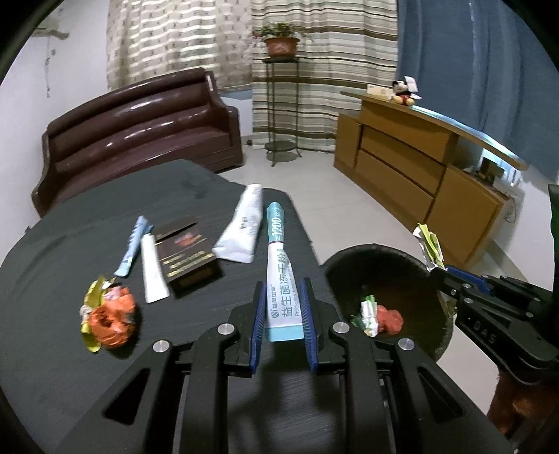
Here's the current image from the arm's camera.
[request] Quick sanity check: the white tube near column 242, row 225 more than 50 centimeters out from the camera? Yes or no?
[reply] No
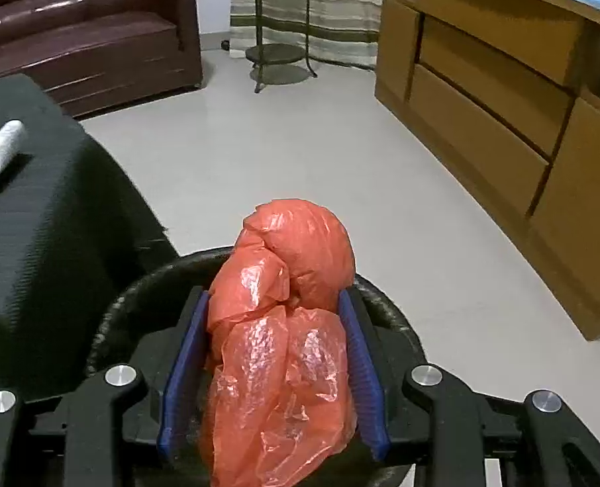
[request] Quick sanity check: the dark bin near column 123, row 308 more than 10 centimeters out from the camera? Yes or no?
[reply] Yes
